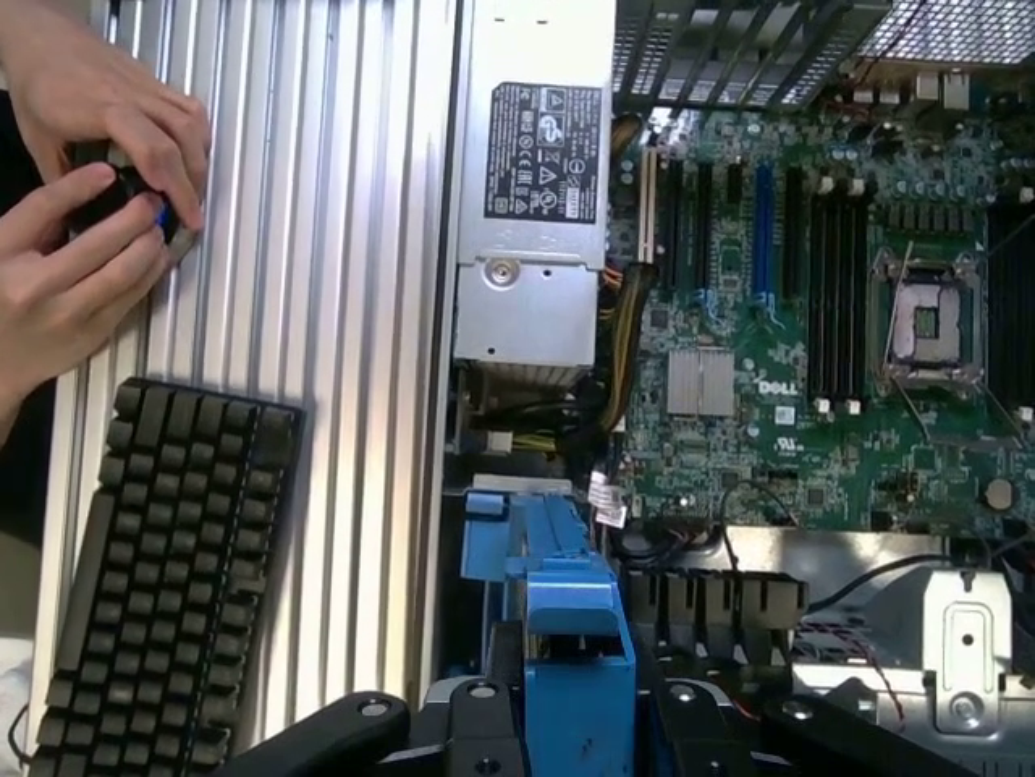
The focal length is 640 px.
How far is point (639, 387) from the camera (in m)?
0.42
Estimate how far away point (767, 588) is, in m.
0.34
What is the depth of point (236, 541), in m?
0.40
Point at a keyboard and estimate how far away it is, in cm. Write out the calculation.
Position in the image: (156, 640)
Edges: (76, 572), (257, 614)
Apparent size = sqrt((257 - 76)**2 + (614 - 572)**2) = 186 px
Physical size ~ 11.8 cm
Distance = focal length * physical size / apparent size = 640 * 11.8 / 186 = 40.6 cm
